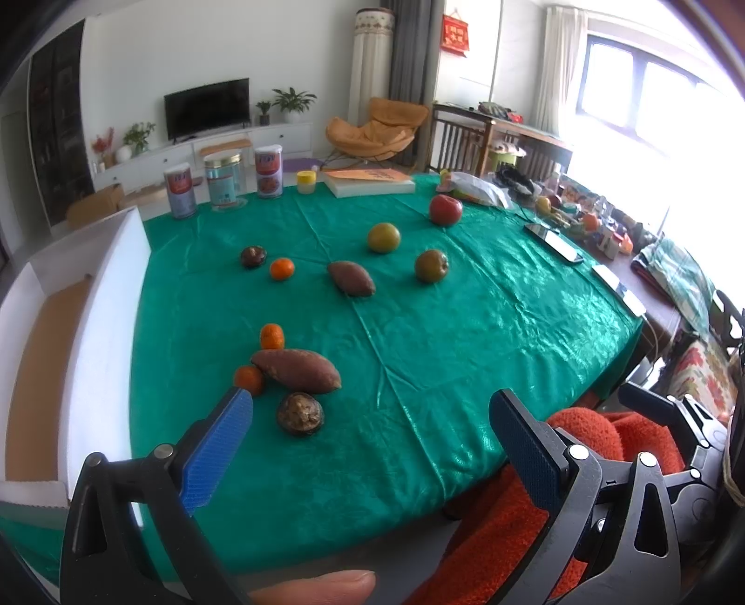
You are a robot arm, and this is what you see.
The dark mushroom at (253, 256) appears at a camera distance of 407 millimeters.
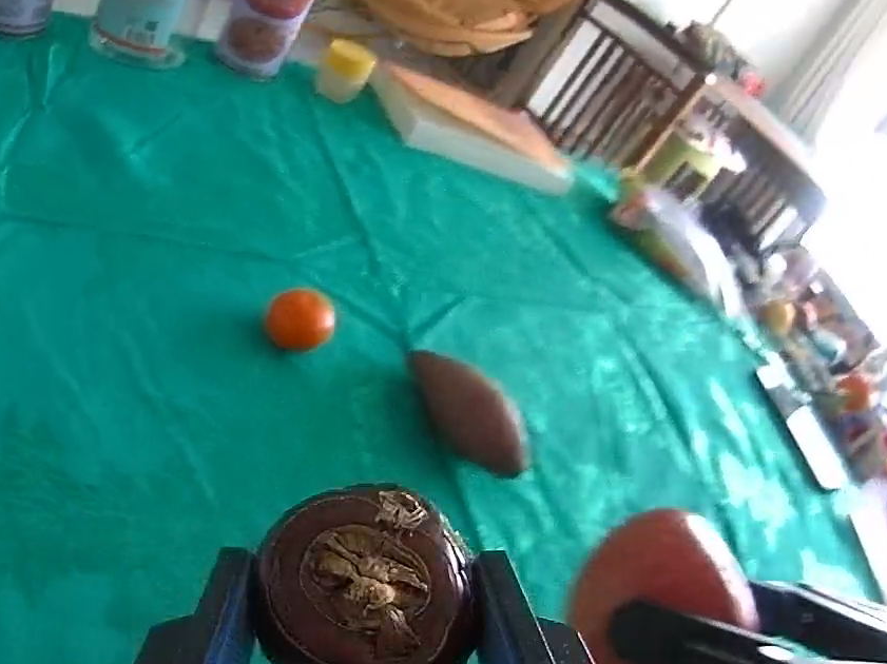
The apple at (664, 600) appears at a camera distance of 171 millimeters.
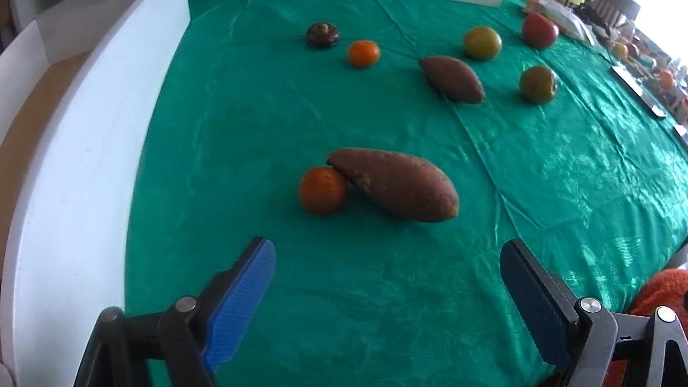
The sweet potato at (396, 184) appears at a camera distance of 191 millimeters.
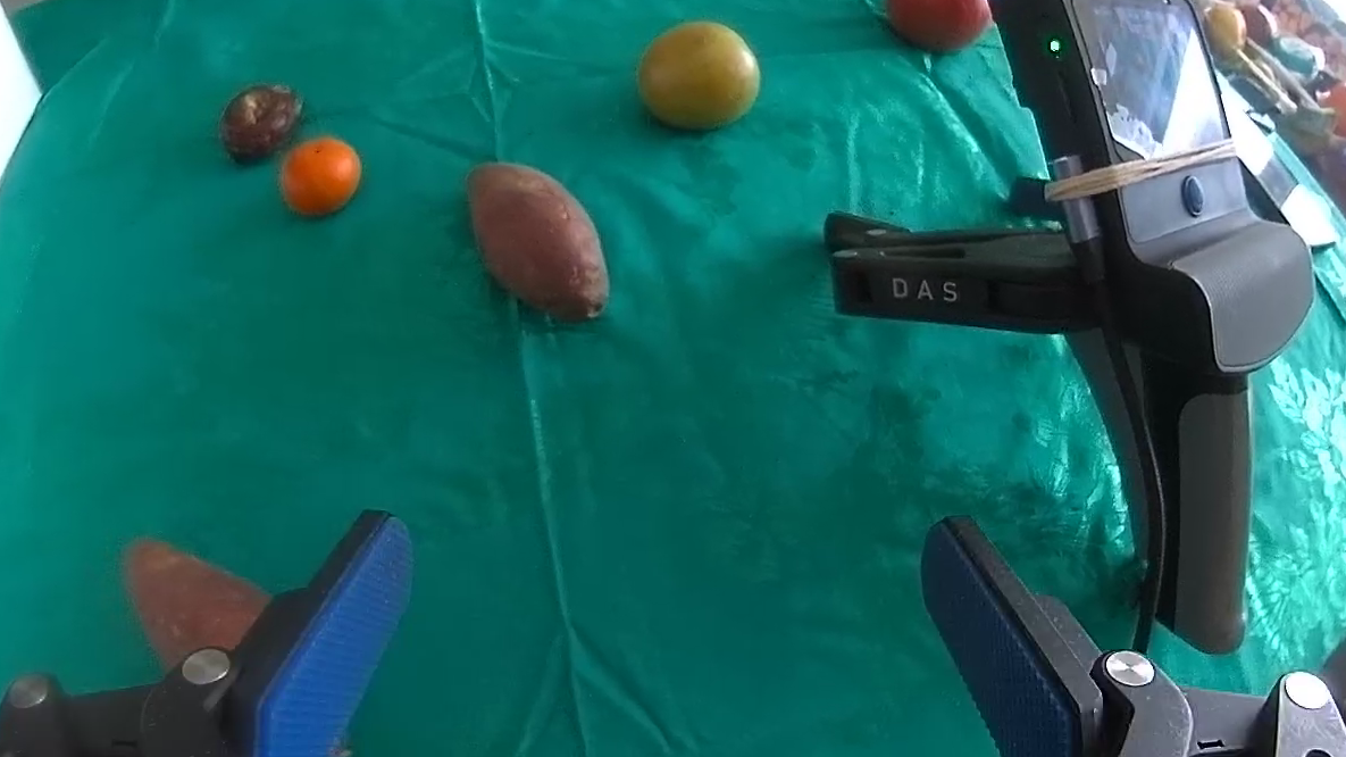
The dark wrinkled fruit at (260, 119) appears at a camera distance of 276 millimeters.
